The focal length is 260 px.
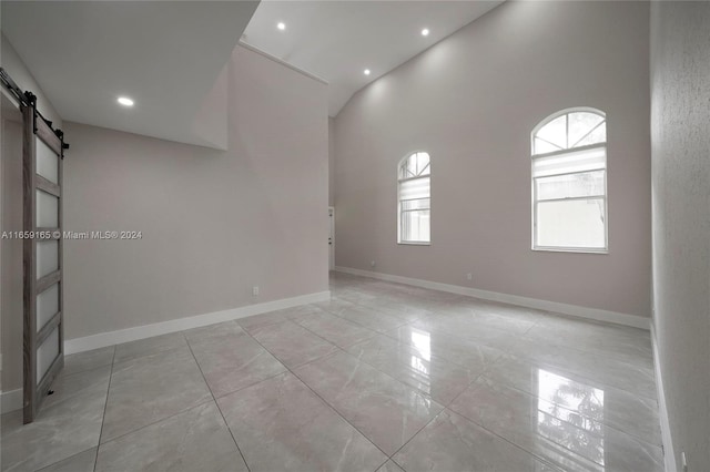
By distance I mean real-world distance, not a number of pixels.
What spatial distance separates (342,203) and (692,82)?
7777 mm

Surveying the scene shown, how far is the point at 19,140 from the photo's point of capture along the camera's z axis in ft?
6.36

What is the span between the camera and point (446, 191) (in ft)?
18.6

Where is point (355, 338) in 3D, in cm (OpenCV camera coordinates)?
(1, 125, 316)

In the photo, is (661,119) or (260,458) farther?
(661,119)

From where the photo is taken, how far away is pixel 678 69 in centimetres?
118

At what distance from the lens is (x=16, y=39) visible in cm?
169

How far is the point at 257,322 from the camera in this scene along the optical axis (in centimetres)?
369

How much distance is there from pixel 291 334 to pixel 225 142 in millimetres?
2707

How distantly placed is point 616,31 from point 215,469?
6471 millimetres

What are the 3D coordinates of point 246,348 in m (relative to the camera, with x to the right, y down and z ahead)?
(-1.21, 1.25, 2.90)

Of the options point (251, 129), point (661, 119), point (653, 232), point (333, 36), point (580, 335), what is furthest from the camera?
point (333, 36)

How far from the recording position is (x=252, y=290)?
405cm

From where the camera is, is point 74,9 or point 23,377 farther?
point 23,377

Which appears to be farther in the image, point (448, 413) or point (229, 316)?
point (229, 316)

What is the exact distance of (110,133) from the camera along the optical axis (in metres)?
3.05

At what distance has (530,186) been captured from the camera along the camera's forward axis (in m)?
4.49

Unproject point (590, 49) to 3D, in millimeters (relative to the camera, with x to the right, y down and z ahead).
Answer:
(3495, -2771, 3854)

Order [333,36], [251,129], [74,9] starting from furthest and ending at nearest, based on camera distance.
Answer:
[333,36] → [251,129] → [74,9]

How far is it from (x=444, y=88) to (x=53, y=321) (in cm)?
707

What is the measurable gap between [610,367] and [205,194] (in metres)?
5.03

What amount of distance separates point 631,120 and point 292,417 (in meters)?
5.40

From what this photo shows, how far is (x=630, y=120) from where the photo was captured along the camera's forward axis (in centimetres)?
358
